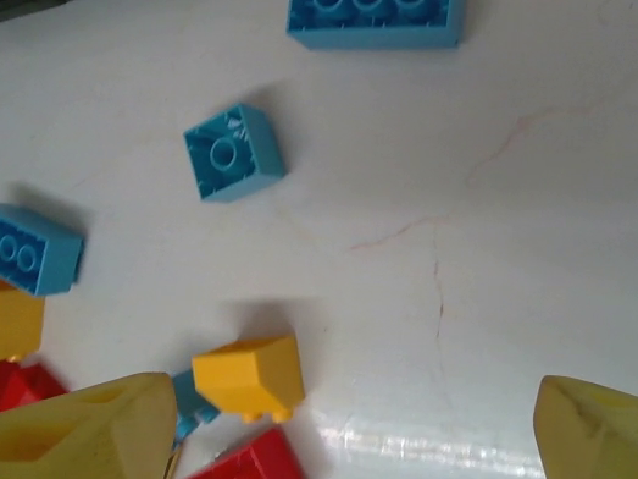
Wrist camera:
With the light blue lego at [32, 252] as the goal, is the required motion of the blue brick at [233, 148] to the left or to the right in the image?
(1) right (2) left
Answer: 2
Should the gripper translate right or left in the image frame to increase separation from the yellow hollow lego at [251, 376]?
(1) left (2) right
Answer: 2
Gripper should avoid the blue brick at [233, 148]. Up or down in the image?
(1) down (2) up
Answer: 1
